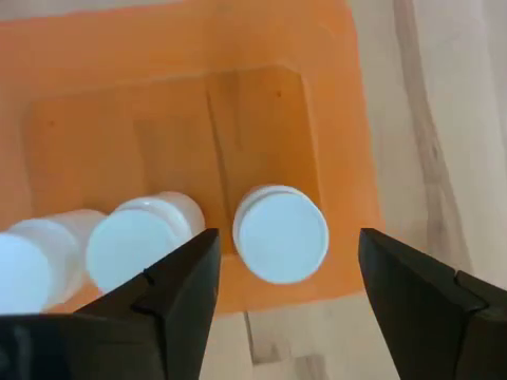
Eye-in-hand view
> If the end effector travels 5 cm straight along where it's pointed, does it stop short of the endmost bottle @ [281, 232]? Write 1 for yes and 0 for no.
0
